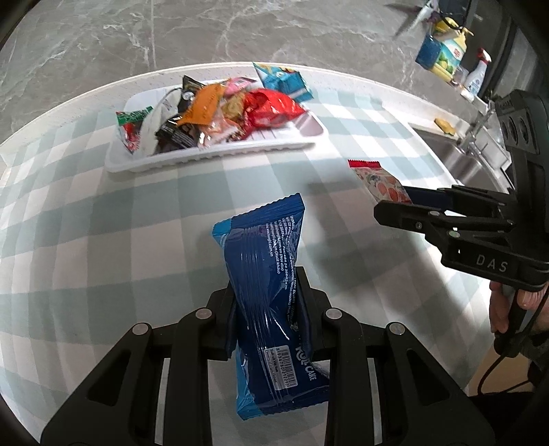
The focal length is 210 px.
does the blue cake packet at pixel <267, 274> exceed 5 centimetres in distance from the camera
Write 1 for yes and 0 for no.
1
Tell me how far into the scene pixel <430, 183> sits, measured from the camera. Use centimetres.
about 32.8 centimetres
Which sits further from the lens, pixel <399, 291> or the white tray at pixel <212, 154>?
the white tray at pixel <212, 154>
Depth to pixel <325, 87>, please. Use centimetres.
about 44.5 centimetres
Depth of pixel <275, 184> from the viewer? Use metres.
about 0.256 metres
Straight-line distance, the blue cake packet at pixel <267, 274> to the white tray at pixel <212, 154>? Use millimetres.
about 198 millimetres
